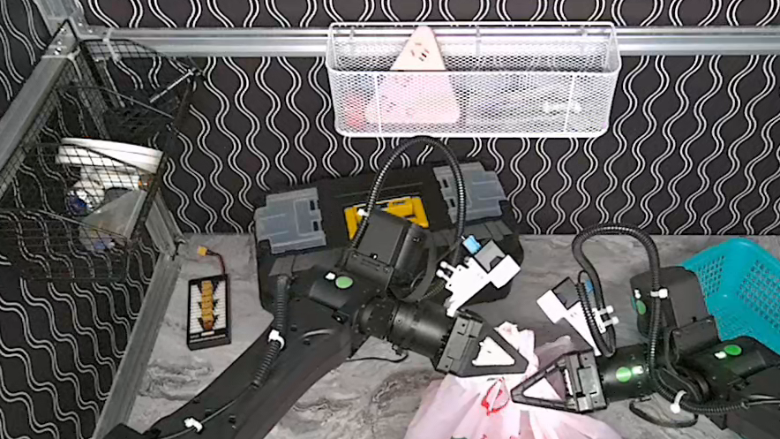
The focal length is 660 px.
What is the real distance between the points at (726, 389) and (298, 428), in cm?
63.0
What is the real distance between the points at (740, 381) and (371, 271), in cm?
35.6
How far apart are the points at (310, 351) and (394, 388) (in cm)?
48.5
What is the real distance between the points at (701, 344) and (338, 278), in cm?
36.3
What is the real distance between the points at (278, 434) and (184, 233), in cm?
50.8
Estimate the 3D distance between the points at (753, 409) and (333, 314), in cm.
36.7
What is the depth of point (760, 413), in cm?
55.5
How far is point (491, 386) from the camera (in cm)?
72.6
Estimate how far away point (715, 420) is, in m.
0.599
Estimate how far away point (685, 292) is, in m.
0.648
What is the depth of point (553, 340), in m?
0.814
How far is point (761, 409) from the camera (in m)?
0.555
